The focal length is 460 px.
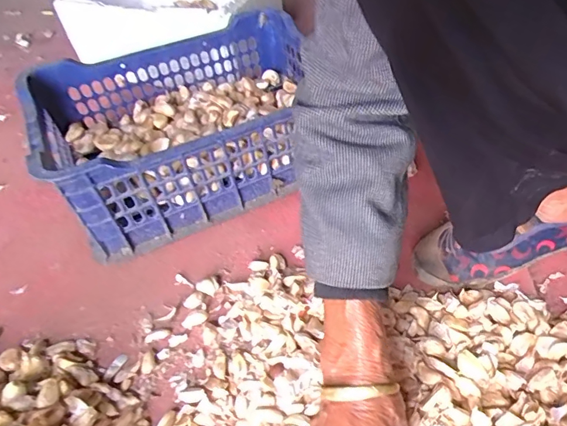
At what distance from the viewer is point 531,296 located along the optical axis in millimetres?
461

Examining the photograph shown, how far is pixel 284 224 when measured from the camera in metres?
0.59

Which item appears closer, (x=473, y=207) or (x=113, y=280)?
(x=473, y=207)

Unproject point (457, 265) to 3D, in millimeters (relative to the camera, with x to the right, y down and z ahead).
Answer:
(188, 56, 467)

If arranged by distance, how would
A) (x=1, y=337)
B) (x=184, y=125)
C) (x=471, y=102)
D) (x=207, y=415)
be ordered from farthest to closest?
(x=184, y=125) → (x=1, y=337) → (x=207, y=415) → (x=471, y=102)

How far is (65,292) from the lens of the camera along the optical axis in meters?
0.57

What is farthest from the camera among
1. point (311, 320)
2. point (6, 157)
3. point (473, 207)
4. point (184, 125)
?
point (6, 157)

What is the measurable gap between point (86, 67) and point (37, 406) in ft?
1.45

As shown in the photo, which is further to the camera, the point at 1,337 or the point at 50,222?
the point at 50,222

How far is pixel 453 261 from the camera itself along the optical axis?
0.47m

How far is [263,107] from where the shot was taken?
69.8 centimetres

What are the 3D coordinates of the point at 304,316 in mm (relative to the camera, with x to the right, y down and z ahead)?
(24, 109, 479)

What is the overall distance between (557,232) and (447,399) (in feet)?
0.69

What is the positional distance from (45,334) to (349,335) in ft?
1.18

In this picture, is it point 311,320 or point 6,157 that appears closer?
point 311,320

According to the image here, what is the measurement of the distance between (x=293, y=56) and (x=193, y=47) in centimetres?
15.1

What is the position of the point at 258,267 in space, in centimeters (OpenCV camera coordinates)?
(-2.6, 6.4, 54.1)

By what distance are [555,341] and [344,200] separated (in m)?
0.26

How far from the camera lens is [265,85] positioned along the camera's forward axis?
761 millimetres

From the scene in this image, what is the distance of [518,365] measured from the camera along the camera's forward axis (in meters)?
0.40

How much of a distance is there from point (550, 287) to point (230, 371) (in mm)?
348

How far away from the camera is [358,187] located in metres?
0.33

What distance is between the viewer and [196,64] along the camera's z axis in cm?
74.7
